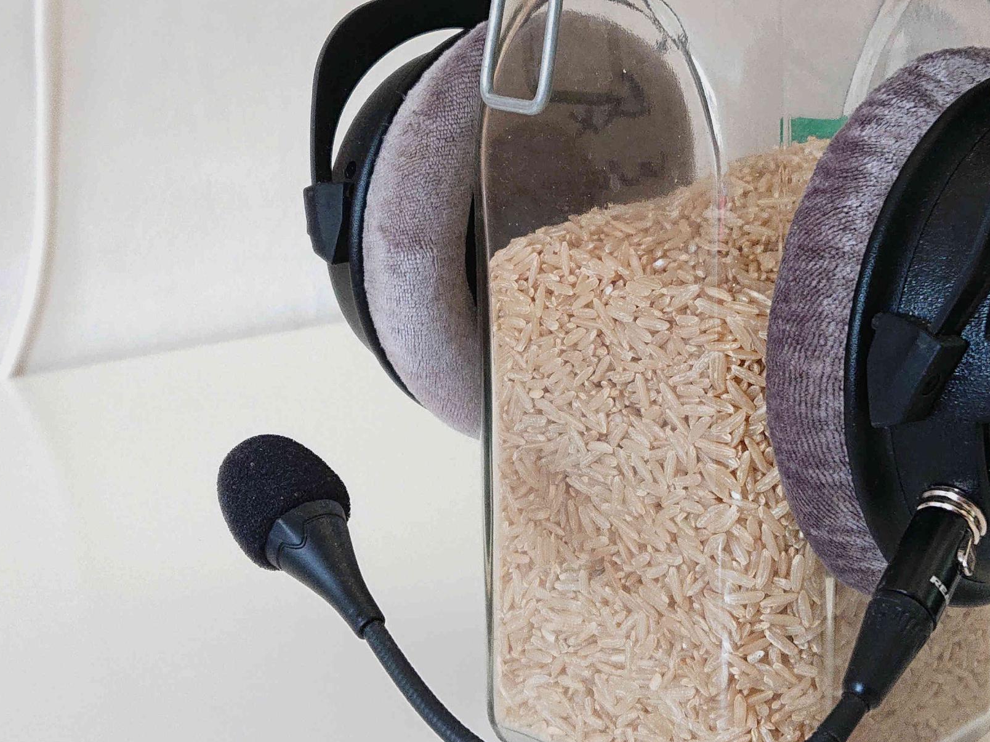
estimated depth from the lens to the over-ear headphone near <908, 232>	38.3 cm
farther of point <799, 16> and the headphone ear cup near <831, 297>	point <799, 16>
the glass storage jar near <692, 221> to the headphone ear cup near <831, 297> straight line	6.3 cm
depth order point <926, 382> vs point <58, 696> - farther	point <58, 696>
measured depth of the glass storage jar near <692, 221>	44.3 cm
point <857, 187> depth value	39.4 cm
